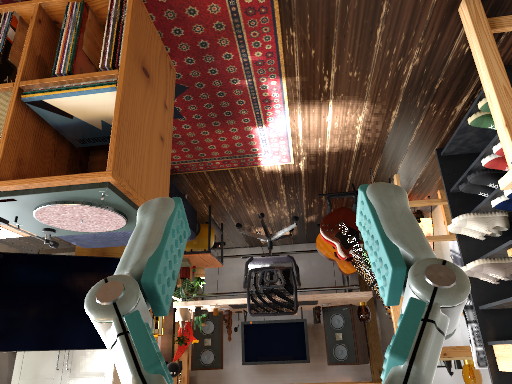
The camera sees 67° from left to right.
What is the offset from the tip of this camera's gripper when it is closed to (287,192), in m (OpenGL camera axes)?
(0.261, 0.005, -3.159)

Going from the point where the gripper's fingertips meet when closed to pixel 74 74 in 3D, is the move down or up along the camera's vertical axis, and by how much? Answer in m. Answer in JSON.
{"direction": "up", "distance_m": 0.388}

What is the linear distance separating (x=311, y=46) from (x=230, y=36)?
364 mm

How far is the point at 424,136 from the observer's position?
2497 millimetres

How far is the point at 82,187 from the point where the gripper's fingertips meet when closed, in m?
1.080

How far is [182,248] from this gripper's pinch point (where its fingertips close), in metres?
0.029

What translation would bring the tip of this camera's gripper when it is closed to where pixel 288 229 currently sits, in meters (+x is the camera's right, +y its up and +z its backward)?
(0.317, -0.362, -3.722)

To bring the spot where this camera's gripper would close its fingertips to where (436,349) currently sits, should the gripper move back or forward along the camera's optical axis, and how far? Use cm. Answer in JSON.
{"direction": "back", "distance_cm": 4.2}

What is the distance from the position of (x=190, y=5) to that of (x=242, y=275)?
3710 mm

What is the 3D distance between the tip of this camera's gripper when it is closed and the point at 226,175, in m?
2.822

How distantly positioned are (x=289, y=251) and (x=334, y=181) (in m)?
1.893

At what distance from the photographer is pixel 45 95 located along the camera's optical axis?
3.987ft

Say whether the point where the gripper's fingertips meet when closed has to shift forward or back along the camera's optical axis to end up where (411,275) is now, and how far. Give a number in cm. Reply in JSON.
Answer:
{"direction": "back", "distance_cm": 3.1}

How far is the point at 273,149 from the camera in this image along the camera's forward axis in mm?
2576

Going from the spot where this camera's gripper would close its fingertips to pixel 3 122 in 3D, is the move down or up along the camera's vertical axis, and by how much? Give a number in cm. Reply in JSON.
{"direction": "up", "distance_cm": 22.3}

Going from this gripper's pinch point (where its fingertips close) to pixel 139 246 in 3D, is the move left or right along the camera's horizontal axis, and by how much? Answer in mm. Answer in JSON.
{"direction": "left", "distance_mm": 36}

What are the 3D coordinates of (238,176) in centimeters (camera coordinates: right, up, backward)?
(-13.3, 11.8, -295.4)

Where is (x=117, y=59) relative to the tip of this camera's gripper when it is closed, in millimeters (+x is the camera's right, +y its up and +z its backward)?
(-443, 428, -1110)

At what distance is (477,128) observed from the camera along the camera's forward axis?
231.4cm

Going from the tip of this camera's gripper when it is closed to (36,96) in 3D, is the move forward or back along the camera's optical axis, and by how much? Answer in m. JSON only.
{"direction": "forward", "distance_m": 1.099}
